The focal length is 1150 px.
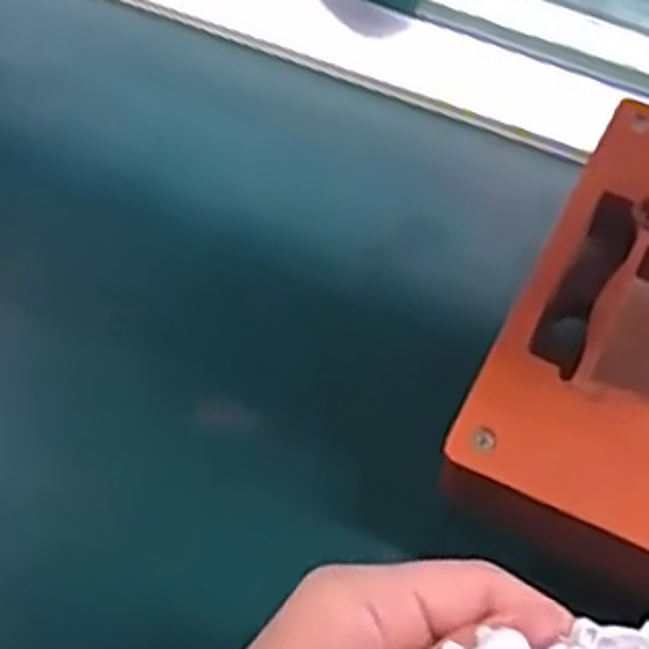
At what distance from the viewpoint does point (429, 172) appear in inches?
19.63

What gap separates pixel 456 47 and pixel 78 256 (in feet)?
0.69

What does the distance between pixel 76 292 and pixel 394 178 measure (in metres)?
0.14

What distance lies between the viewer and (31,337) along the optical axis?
0.46m

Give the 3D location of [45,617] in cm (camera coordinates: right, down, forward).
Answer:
(-10.0, 10.5, 42.1)

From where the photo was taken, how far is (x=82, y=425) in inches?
17.57

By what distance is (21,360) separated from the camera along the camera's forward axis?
0.45 meters

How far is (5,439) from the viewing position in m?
0.44

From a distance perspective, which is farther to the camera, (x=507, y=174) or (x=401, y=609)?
(x=507, y=174)

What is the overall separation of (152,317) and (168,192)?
0.06 metres

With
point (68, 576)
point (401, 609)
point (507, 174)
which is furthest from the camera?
point (507, 174)

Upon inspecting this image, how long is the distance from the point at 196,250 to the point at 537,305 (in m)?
0.16

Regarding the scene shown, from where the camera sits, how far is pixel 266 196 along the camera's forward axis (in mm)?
487

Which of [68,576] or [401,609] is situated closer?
[401,609]

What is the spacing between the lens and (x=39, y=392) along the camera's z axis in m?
0.45

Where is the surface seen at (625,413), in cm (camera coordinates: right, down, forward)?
(9.4, 2.8, 35.1)

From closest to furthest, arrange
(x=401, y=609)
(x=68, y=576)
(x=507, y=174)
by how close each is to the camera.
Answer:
(x=401, y=609) < (x=68, y=576) < (x=507, y=174)

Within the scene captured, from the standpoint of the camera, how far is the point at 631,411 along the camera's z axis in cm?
35.2

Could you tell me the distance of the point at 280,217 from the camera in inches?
19.06

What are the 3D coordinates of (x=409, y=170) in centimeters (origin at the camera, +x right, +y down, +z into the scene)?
(3.7, -6.7, 49.9)

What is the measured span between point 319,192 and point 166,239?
0.221 feet

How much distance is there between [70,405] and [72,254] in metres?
0.06
